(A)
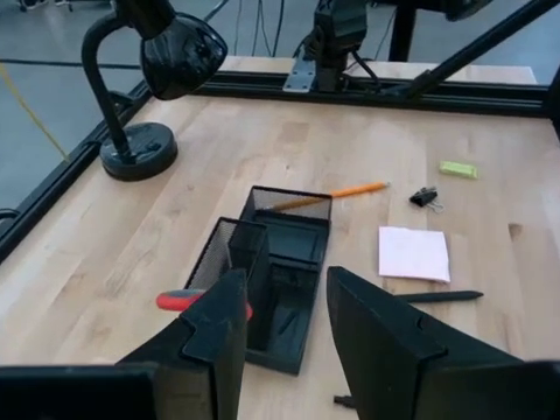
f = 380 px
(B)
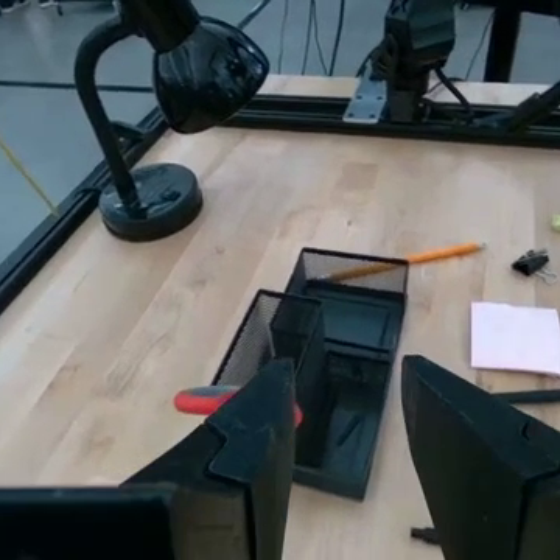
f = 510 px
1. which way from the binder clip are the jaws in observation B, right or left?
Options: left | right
left
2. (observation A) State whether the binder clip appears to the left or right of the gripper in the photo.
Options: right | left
right
